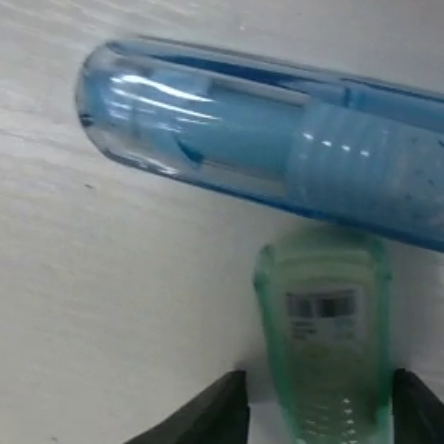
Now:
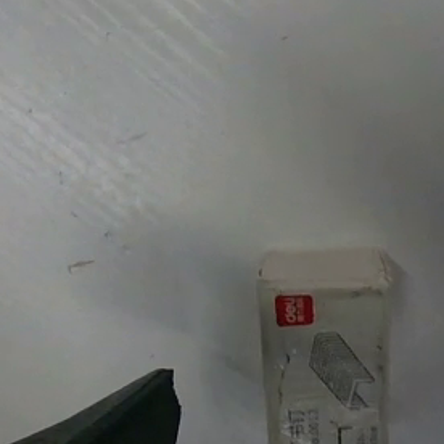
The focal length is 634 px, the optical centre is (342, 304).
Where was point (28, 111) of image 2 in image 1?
out of view
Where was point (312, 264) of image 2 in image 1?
out of view
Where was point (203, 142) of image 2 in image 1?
out of view
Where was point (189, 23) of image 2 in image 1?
out of view
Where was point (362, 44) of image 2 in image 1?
out of view
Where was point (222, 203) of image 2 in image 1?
out of view
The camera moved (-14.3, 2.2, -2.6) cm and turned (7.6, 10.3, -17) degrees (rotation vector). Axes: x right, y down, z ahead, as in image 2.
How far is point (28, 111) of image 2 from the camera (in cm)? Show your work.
Same point in image 1: out of view, so can't triangulate
Depth ≈ 13.7 cm
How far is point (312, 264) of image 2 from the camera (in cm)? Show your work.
Same point in image 1: out of view, so can't triangulate
Depth ≈ 14.7 cm
